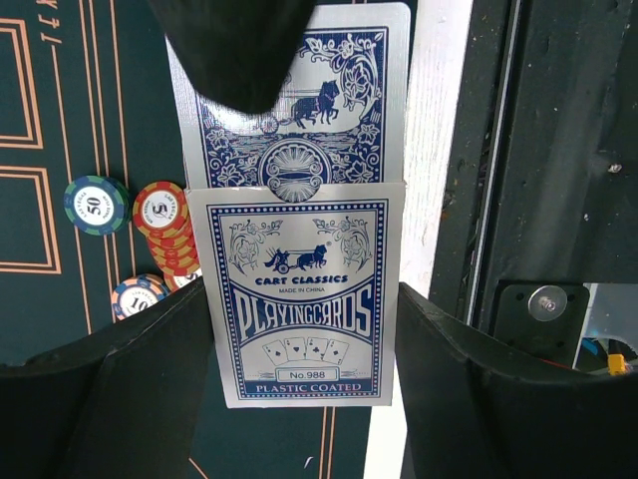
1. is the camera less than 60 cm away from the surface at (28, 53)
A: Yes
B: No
A: Yes
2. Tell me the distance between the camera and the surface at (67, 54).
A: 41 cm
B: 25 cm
B: 25 cm
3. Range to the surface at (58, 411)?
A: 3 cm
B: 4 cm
B: 4 cm
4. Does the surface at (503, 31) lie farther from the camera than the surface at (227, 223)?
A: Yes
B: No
A: Yes
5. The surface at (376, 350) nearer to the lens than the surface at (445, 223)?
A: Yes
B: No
A: Yes
